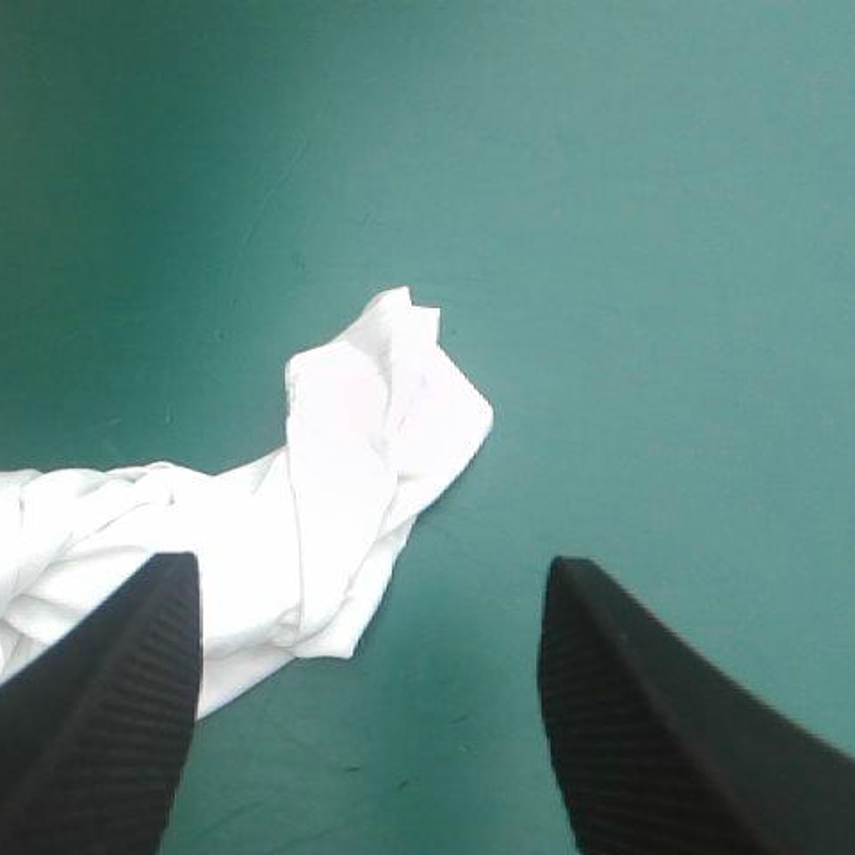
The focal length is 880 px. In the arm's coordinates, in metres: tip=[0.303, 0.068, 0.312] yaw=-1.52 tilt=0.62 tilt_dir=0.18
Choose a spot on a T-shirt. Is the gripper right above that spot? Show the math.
T-shirt: pixel (330, 481)
Where the gripper would land: (415, 617)
Offset right in the image ≈ -0.032 m
Offset up in the image ≈ 0.050 m
Image right, in the arm's axes = (cos(yaw), sin(yaw)) = (cos(-1.52), sin(-1.52)) = (0.051, -0.999)
Image up, in the arm's axes = (-sin(yaw), cos(yaw)) = (0.999, 0.051)
Move = offset right · image right + offset up · image up = -0.032 · (0.051, -0.999) + 0.050 · (0.999, 0.051) = (0.048, 0.035) m
Target = tip + move = (0.303, 0.068) + (0.048, 0.035) = (0.351, 0.103) m
Distance to move = √(0.048² + 0.035²) = 0.059 m
Lined up (within 0.02 m)? 0.059 ≥ 0.02, so no
